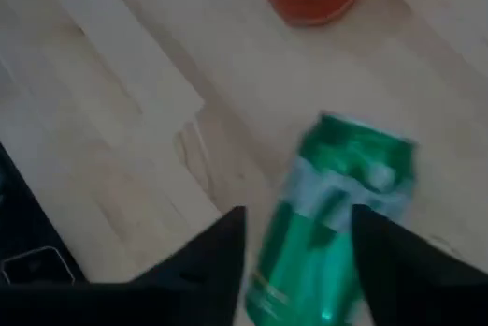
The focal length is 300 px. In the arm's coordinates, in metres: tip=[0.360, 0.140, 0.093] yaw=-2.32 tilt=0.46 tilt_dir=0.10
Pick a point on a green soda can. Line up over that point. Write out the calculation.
Green soda can: pixel (351, 170)
Where the gripper would land: (316, 199)
Offset right in the picture ≈ 0.016 m
Offset up in the picture ≈ 0.014 m
Picture right, in the arm's axes = (cos(yaw), sin(yaw)) = (cos(-2.32), sin(-2.32)) = (-0.681, -0.732)
Picture up, in the arm's axes = (-sin(yaw), cos(yaw)) = (0.732, -0.681)
Move = offset right × picture right + offset up × picture up = 0.016 × (-0.681, -0.732) + 0.014 × (0.732, -0.681) = (-0.001, -0.021) m
New position = tip + move = (0.360, 0.140) + (-0.001, -0.021) = (0.359, 0.119) m
Length of the move = √((-0.001)² + (-0.021)²) = 0.021 m
Already lined up (within 0.02 m)? 0.021 ≥ 0.02, so no
